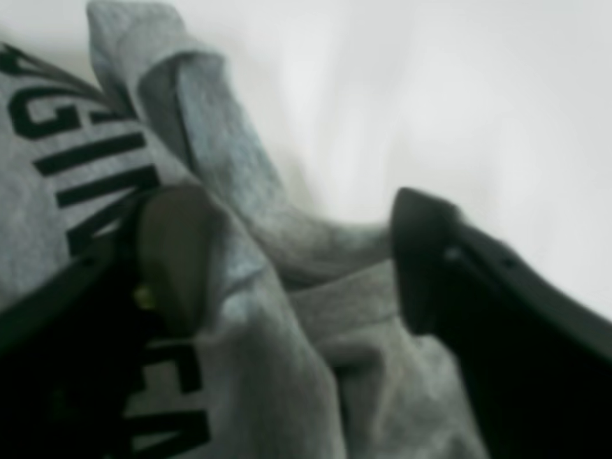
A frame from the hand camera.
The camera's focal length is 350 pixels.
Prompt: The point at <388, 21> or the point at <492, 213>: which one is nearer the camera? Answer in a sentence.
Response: It's the point at <492, 213>.

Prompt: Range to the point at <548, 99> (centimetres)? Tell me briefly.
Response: 20.2 centimeters or so.

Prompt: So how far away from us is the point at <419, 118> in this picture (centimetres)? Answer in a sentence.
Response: It's 19.8 centimeters away.

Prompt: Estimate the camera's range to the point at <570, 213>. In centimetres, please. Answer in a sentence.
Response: The depth is 18.2 centimeters.

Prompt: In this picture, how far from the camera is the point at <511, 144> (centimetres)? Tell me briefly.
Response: Approximately 19.4 centimeters.

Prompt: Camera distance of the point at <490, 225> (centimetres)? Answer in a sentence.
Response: Its depth is about 18.0 centimeters.

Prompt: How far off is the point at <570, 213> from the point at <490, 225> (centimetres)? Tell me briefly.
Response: Roughly 4.3 centimeters.

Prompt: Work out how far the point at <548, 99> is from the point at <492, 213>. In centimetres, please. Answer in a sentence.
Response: It's about 8.1 centimeters.

